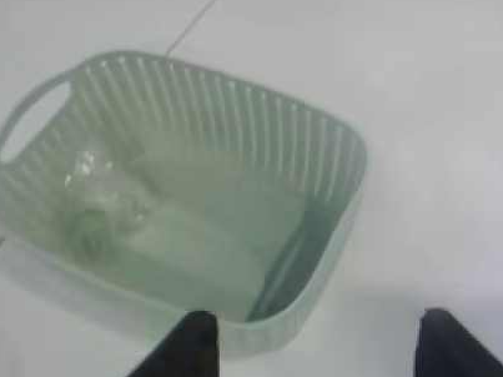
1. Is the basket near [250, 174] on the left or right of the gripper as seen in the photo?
left
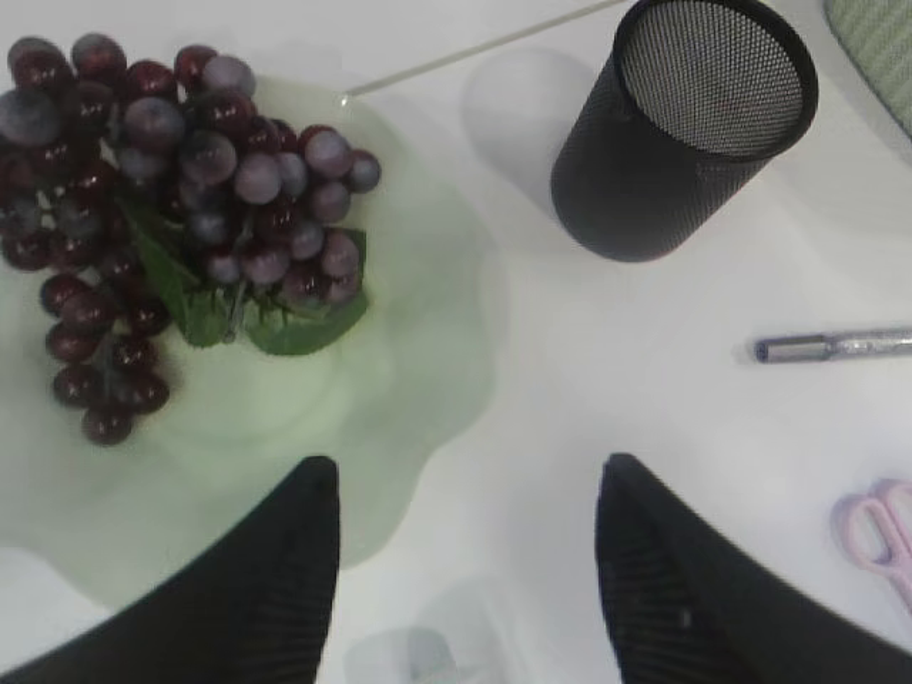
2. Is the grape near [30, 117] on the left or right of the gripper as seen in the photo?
left
